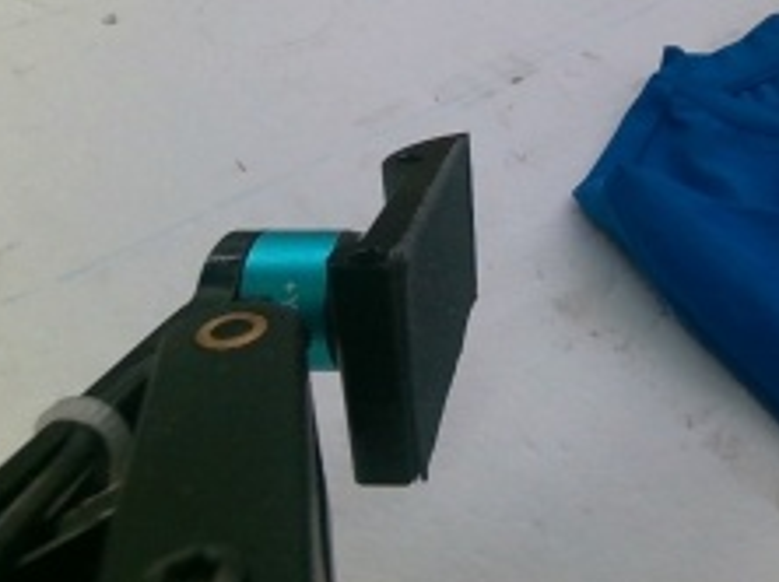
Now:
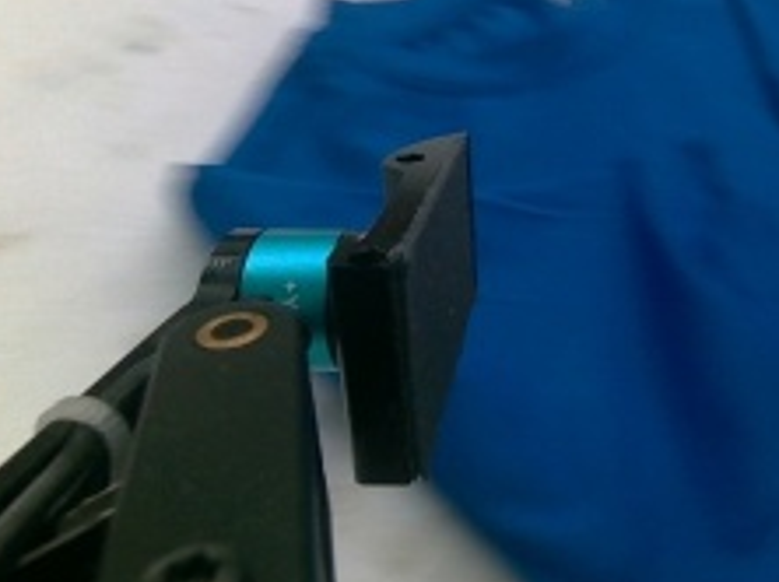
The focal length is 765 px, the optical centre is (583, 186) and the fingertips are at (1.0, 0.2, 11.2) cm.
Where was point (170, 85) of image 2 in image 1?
[541, 110]
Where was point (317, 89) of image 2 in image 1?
[667, 121]
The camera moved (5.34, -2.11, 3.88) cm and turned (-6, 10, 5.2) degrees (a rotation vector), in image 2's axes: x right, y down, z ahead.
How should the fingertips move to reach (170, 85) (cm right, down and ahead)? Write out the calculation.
In image 1: (541, 110)
Lens distortion: small
With the camera's turn undone = (541, 110) rotated by (6, -10, -5.2) degrees = (392, 35)
Shift in x = 392 − 170 = 222 px
Pixels from centre = 392 − 583 = -191 px
Depth = (focal length × move right − pixels from centre × move ahead) / shift = (765 × 5.34 − (-191) × 3.88) / 222 = (4085.1 − (-741.08)) / 222 = 4826.18 / 222 = 21.7 cm
Right of the camera = (x − centre x) × depth / focal length = (170 − 583) × 21.7 / 765 = -11.7 cm
Down from the camera = (y − centre y) × depth / focal length = (85 − 186) × 21.7 / 765 = -2.9 cm
Offset = (right, down, depth) − fingertips = (-11.7, -2.9, 21.7) − (1.0, 0.2, 11.2) = (-12.7, -3.1, 10.5) cm
Is that point where the fingertips would close? no
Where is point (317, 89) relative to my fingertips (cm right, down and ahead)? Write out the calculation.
In image 1: (667, 121)
Lens distortion: small
With the camera's turn undone = (667, 121) rotated by (6, -10, -5.2) degrees = (523, 38)
Shift in x = 523 − 317 = 206 px
Pixels from centre = 523 − 583 = -60 px
Depth = (focal length × move right − pixels from centre × move ahead) / shift = (765 × 5.34 − (-60) × 3.88) / 206 = (4085.1 − (-232.8)) / 206 = 4317.9 / 206 = 21.0 cm
Right of the camera = (x − centre x) × depth / focal length = (317 − 583) × 21.0 / 765 = -7.3 cm
Down from the camera = (y − centre y) × depth / focal length = (89 − 186) × 21.0 / 765 = -2.7 cm
Offset = (right, down, depth) − fingertips = (-7.3, -2.7, 21.0) − (1.0, 0.2, 11.2) = (-8.3, -2.9, 9.8) cm
Is that point where the fingertips would close? no
